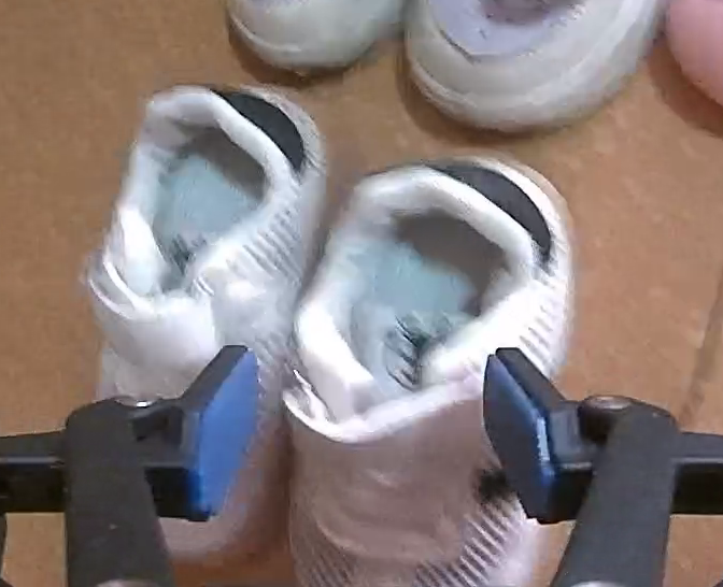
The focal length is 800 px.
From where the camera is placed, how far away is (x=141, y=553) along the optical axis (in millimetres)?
67

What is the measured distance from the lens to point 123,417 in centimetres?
10.2

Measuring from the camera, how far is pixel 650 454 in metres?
0.086

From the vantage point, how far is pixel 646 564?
0.209 feet

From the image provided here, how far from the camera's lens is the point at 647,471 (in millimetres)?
81

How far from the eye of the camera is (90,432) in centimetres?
9.6
